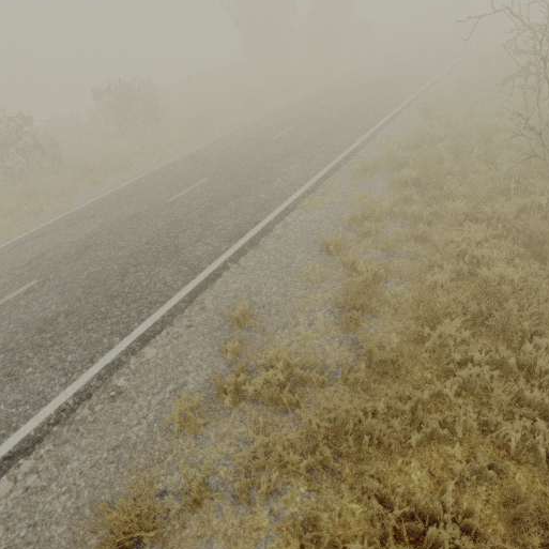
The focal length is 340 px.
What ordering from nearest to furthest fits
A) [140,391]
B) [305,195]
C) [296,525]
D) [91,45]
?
[296,525], [140,391], [305,195], [91,45]

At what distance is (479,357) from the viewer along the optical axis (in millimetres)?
4238

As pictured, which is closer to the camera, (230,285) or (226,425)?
(226,425)

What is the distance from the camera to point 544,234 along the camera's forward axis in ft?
19.4

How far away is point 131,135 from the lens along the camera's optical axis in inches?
793

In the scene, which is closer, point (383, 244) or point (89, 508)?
point (89, 508)

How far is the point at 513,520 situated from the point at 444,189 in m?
6.82

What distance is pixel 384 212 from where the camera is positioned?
7558mm

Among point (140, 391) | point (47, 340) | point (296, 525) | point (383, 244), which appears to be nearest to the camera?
point (296, 525)

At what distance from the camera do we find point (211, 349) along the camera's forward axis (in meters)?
5.43

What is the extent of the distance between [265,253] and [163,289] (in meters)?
2.26

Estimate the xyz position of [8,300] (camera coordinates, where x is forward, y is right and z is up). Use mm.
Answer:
(7377, -5535, -563)

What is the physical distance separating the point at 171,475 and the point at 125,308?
3.46 meters

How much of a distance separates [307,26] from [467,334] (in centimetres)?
3452

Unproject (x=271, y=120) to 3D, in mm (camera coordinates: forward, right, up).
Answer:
(17258, -120, 7435)

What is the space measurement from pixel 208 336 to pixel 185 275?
6.02 feet

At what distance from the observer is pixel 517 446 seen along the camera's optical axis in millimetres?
3481

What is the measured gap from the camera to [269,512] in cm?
338

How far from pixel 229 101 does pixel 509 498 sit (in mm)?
25186

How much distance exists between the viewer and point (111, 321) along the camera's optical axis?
621 centimetres

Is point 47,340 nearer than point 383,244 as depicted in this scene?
Yes

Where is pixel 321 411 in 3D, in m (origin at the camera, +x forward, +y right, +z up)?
(4.19, 0.60, -1.74)
